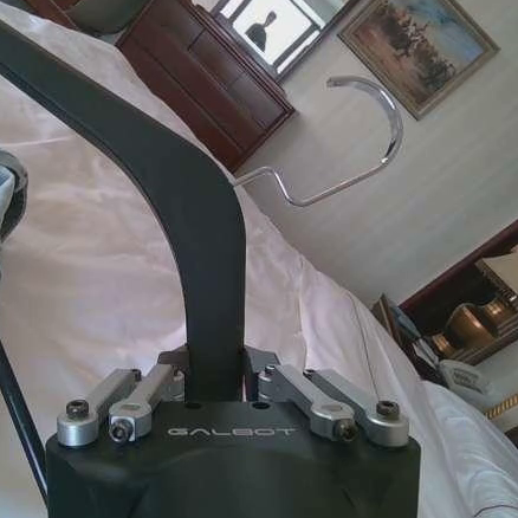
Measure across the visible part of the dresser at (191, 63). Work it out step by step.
Actual size: about 114.5 cm
Opposite edges: (142, 12), (265, 140)
Size in the image = sqrt((265 - 142)^2 + (140 - 12)^2) = 178 px
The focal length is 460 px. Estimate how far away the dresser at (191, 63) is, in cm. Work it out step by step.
Depth = focal length * actual size / size in the image = 460 * 114.5 / 178 = 295.9 cm
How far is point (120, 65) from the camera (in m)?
1.455
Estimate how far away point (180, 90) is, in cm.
304.3
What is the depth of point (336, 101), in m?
3.313
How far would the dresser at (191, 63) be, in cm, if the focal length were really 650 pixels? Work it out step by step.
Depth = focal length * actual size / size in the image = 650 * 114.5 / 178 = 418.1 cm
